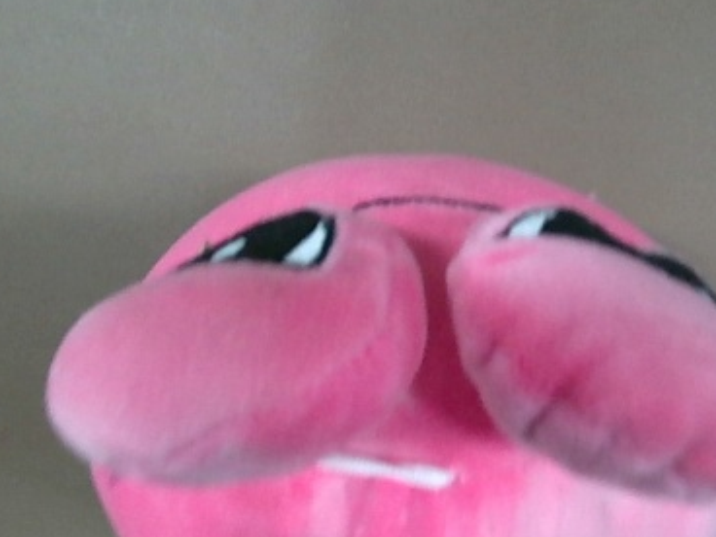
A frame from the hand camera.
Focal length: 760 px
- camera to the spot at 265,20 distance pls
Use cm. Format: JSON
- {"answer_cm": 27.2}
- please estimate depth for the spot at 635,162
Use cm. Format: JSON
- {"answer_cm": 26.0}
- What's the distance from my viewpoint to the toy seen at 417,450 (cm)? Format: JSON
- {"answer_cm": 14.1}
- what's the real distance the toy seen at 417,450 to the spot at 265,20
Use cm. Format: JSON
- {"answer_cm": 18.2}
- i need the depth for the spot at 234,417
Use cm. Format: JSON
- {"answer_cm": 10.7}
